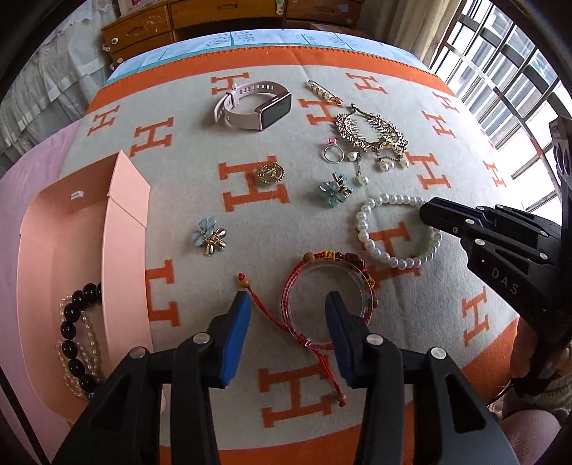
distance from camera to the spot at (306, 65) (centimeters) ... 22.1
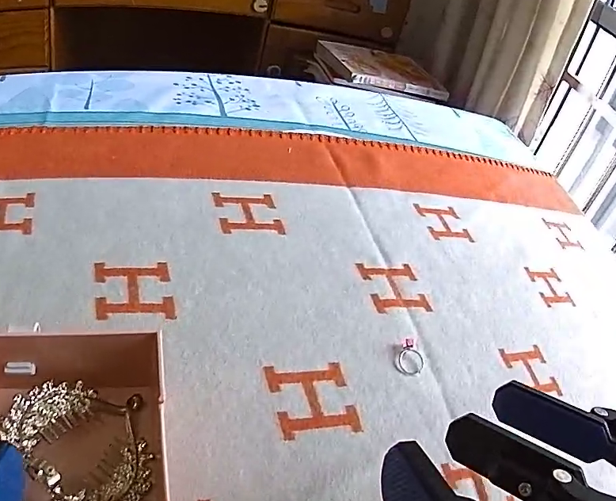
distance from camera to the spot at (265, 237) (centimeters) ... 33.5
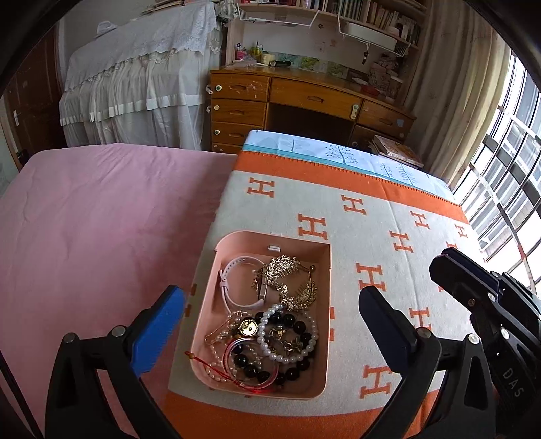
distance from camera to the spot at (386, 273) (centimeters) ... 27.9
